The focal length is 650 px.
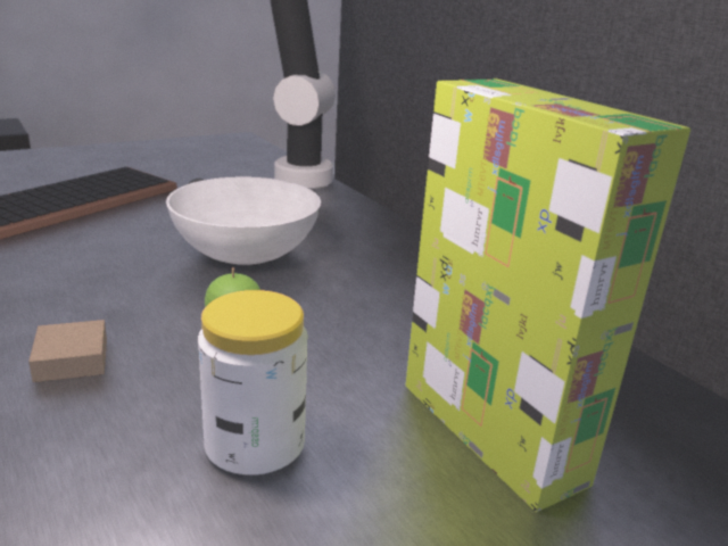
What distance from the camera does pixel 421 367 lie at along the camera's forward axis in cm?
58.1

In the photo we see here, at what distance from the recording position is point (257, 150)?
1.337m

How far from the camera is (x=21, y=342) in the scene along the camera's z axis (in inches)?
25.19

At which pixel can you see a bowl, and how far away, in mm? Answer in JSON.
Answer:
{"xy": [243, 211], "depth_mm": 929}

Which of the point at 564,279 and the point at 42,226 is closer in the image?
the point at 564,279

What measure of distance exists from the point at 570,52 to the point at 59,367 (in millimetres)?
823

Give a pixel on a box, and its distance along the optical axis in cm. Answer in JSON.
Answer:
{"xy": [535, 273], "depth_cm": 43.5}

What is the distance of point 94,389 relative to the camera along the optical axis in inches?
22.80

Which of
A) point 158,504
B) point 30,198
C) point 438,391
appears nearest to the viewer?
point 158,504

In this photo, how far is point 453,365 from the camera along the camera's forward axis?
21.15 inches

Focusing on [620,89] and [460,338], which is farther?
[620,89]

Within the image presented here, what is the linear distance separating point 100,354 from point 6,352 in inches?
4.32

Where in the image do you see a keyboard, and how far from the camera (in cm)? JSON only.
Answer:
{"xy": [76, 198], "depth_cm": 97.0}

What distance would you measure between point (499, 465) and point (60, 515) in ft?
1.054

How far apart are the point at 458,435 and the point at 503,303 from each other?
5.54 inches

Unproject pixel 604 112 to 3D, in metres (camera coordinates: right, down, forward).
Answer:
(0.154, -0.103, 0.416)

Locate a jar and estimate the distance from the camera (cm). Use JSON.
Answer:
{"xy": [253, 381], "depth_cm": 45.1}

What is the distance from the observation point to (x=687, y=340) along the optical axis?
35.57 inches

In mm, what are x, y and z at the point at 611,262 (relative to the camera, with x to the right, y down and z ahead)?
(152, -7, 399)

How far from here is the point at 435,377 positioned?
0.564m

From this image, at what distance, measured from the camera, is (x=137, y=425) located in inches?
21.18
